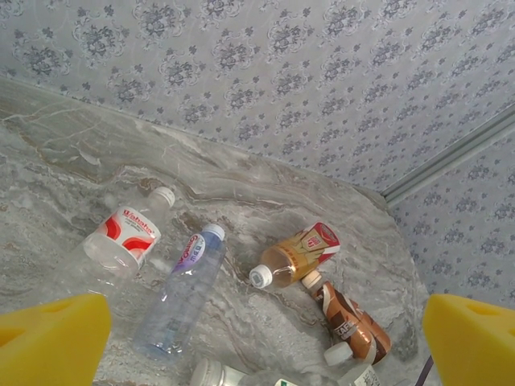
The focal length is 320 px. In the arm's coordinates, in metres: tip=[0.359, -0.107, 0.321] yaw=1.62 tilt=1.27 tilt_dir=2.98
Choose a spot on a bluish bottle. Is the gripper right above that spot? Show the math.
Bluish bottle: pixel (163, 334)
Going straight down, the gripper lands: below the image
Gap right in the image ≈ 0.053 m
Gap up in the image ≈ 0.081 m
Image right, in the arm's axes = (cos(yaw), sin(yaw)) = (cos(1.62), sin(1.62)) = (-0.049, 0.999)
Image up, in the arm's axes = (-sin(yaw), cos(yaw)) = (-0.999, -0.049)
Move = gap right × image right + gap up × image up = 0.053 × (-0.049, 0.999) + 0.081 × (-0.999, -0.049) = (-0.084, 0.049) m
Goal = tip + move = (0.359, -0.107) + (-0.084, 0.049) = (0.275, -0.058) m
Distance to move = √((-0.084)² + 0.049²) = 0.097 m
Lined up (within 0.02 m)? 0.097 ≥ 0.02, so no
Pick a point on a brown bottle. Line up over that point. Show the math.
Brown bottle: pixel (286, 261)
Going straight down, the gripper lands: below the image
Gap right in the image ≈ 0.202 m
Gap up in the image ≈ 0.208 m
Image right, in the arm's axes = (cos(yaw), sin(yaw)) = (cos(1.62), sin(1.62)) = (-0.049, 0.999)
Image up, in the arm's axes = (-sin(yaw), cos(yaw)) = (-0.999, -0.049)
Move = gap right × image right + gap up × image up = 0.202 × (-0.049, 0.999) + 0.208 × (-0.999, -0.049) = (-0.218, 0.192) m
Goal = tip + move = (0.359, -0.107) + (-0.218, 0.192) = (0.141, 0.085) m
Distance to move = √((-0.218)² + 0.192²) = 0.290 m
Lined up to begin with (within 0.02 m)? 0.290 ≥ 0.02, so no
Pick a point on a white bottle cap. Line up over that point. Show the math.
White bottle cap: pixel (261, 277)
Going straight down, the gripper lands: below the image
Gap right in the image ≈ 0.171 m
Gap up in the image ≈ 0.180 m
Image right, in the arm's axes = (cos(yaw), sin(yaw)) = (cos(1.62), sin(1.62)) = (-0.049, 0.999)
Image up, in the arm's axes = (-sin(yaw), cos(yaw)) = (-0.999, -0.049)
Move = gap right × image right + gap up × image up = 0.171 × (-0.049, 0.999) + 0.180 × (-0.999, -0.049) = (-0.188, 0.162) m
Goal = tip + move = (0.359, -0.107) + (-0.188, 0.162) = (0.171, 0.055) m
Distance to move = √((-0.188)² + 0.162²) = 0.248 m
Lined up to begin with (within 0.02 m)? 0.248 ≥ 0.02, so no
